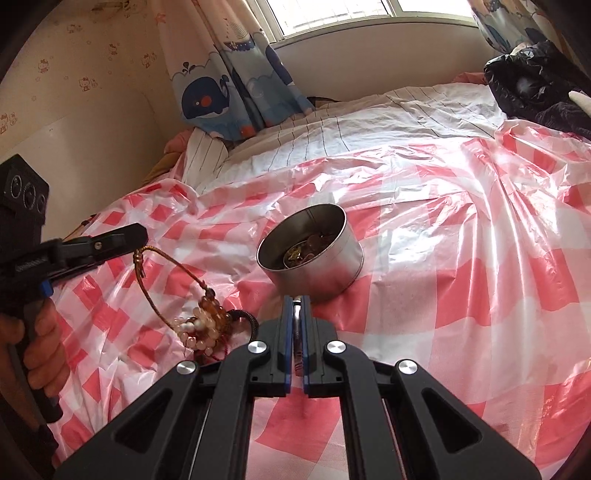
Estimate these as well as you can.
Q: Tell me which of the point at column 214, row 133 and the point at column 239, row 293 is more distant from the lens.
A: The point at column 214, row 133, I'd say.
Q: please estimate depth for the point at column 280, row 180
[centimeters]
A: It's 43.4 cm away.
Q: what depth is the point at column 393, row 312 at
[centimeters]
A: Its depth is about 15.8 cm.
